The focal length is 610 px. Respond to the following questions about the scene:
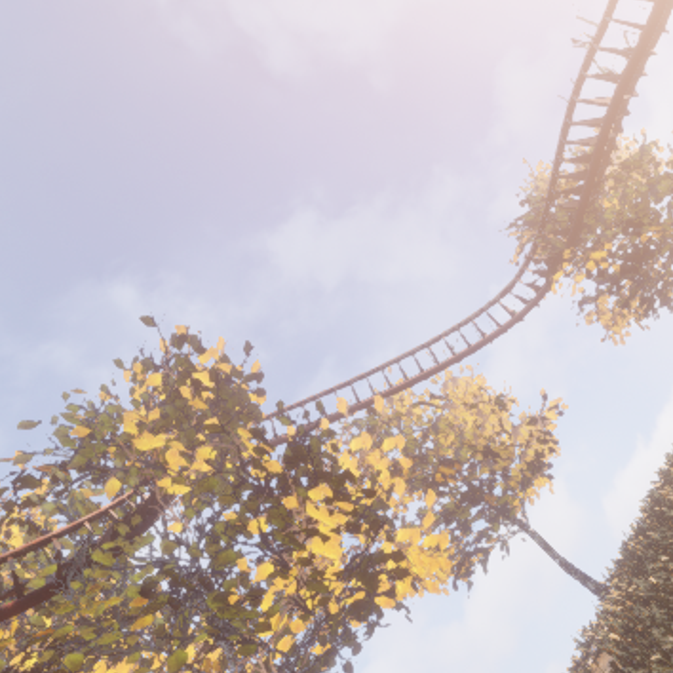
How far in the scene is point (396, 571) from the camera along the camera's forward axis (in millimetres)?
19681

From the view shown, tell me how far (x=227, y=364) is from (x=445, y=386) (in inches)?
523

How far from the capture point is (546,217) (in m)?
26.1

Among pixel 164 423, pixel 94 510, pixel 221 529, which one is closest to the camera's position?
pixel 221 529

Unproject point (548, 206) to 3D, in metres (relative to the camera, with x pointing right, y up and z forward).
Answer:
(9.06, 5.74, 25.74)

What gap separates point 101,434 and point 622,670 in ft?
60.6

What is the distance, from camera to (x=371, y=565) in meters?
19.4

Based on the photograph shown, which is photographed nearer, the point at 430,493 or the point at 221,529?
the point at 221,529

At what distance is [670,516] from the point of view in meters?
24.0

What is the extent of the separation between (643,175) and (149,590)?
25531 millimetres

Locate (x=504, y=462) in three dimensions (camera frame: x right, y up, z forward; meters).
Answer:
(7.47, -5.41, 28.23)

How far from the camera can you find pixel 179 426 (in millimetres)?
22483

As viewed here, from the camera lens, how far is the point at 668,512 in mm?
24451

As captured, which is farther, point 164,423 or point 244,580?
point 164,423

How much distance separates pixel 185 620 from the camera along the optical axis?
57.3ft

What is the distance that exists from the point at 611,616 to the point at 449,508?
7280 mm

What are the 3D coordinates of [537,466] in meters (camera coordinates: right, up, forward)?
(9.29, -5.81, 29.44)

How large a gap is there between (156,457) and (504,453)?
14.9 metres

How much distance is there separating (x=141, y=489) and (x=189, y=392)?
426 centimetres

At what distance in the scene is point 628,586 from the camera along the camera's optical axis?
82.3 ft

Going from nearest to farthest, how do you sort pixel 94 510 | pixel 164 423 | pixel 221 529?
pixel 221 529 → pixel 94 510 → pixel 164 423

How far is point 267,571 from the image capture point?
17534mm
